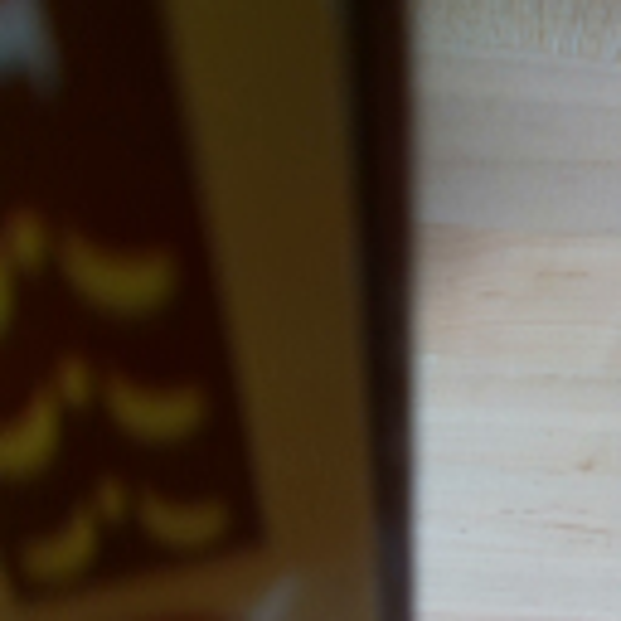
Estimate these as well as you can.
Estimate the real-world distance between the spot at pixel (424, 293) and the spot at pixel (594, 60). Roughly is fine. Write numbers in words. sixty-six millimetres
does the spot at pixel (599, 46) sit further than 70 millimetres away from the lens yes
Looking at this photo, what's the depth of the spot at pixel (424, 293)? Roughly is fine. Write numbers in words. one hundred eighty-seven millimetres
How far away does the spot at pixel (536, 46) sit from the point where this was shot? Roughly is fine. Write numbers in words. one hundred fifty-four millimetres
